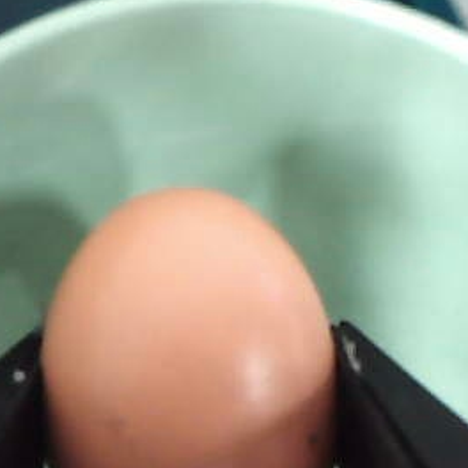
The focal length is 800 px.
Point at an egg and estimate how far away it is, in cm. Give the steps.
Location: (188, 341)
Endpoints: (45, 387), (334, 387)
Apparent span = 334 - 45 = 289 px
True span ~ 3.8 cm
Distance = focal length * true span / apparent span = 800 * 3.8 / 289 = 10.5 cm
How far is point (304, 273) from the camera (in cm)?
11.4
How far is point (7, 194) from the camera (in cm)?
14.6
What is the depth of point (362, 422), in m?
0.10
